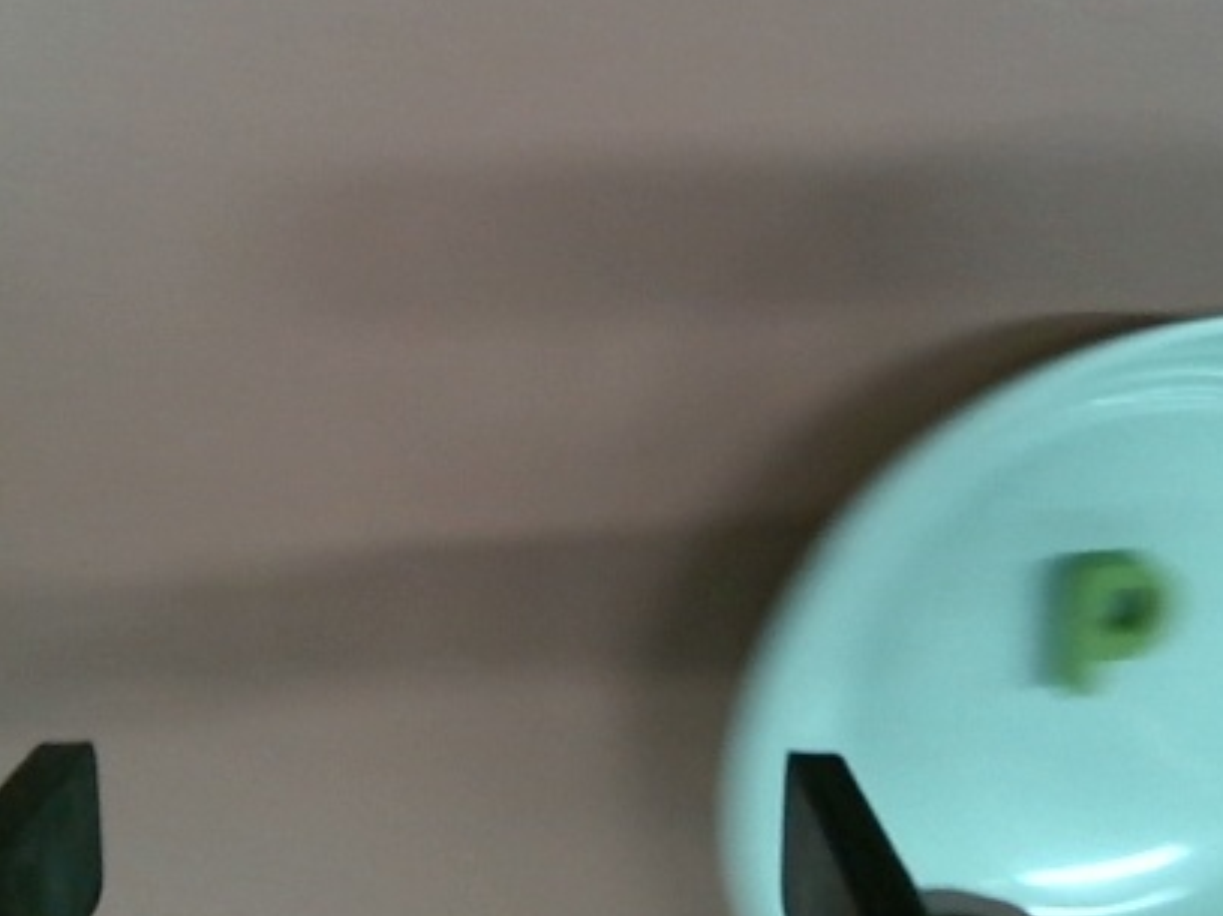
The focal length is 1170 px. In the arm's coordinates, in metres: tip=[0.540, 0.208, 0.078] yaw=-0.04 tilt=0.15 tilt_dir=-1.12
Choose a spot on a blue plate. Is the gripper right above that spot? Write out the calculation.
Blue plate: at (1131, 647)
Where the gripper would land: (443, 540)
Gap right in the image ≈ 0.149 m
Gap up in the image ≈ -0.027 m
Image right, in the arm's axes = (cos(yaw), sin(yaw)) = (cos(-0.04), sin(-0.04)) = (0.999, -0.040)
Image up, in the arm's axes = (-sin(yaw), cos(yaw)) = (0.040, 0.999)
Move = gap right × image right + gap up × image up = 0.149 × (0.999, -0.040) + (-0.027) × (0.040, 0.999) = (0.148, -0.033) m
Target = tip + move = (0.540, 0.208) + (0.148, -0.033) = (0.688, 0.175) m
Distance to move = √(0.148² + (-0.033)²) = 0.152 m
Lined up (within 0.02 m)? 0.152 ≥ 0.02, so no
